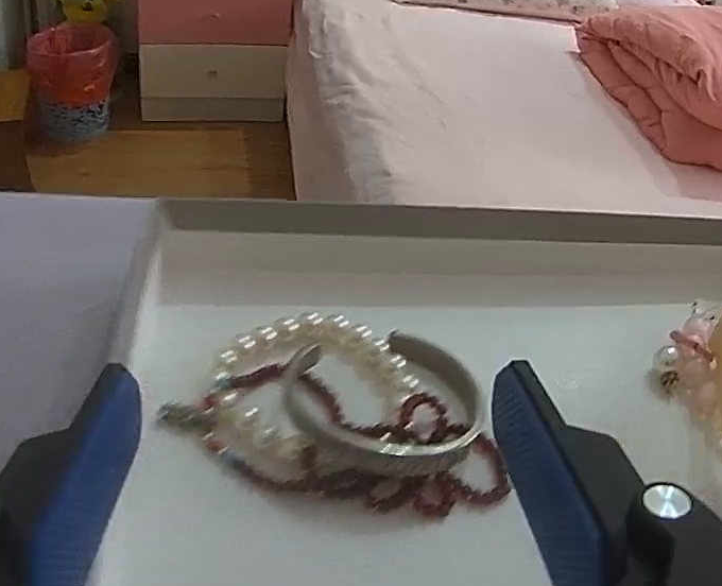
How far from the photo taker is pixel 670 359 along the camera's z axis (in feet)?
0.811

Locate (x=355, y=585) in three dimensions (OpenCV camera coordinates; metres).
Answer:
(-0.001, 0.084, 0.174)

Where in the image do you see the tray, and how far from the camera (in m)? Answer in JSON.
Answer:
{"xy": [470, 218], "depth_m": 0.271}

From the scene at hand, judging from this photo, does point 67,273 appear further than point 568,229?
No

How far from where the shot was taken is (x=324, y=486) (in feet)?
0.638

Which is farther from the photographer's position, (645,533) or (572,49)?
(572,49)

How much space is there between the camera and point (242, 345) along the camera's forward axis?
0.744 ft

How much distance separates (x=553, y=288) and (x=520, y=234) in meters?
0.029

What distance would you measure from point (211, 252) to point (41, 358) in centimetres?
8.0

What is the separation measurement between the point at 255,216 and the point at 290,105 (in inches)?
58.35

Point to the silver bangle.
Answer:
(385, 409)

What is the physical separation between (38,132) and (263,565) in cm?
177.0

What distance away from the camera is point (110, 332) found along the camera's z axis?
0.769 feet

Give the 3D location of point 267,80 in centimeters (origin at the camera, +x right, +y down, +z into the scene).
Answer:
(-26.4, -60.1, 176.9)

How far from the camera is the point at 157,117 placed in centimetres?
179.9

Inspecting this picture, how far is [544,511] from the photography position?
90 mm

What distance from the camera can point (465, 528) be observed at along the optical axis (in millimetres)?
193

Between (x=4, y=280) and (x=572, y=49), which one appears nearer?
(x=4, y=280)

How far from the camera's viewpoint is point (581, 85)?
1.306 metres
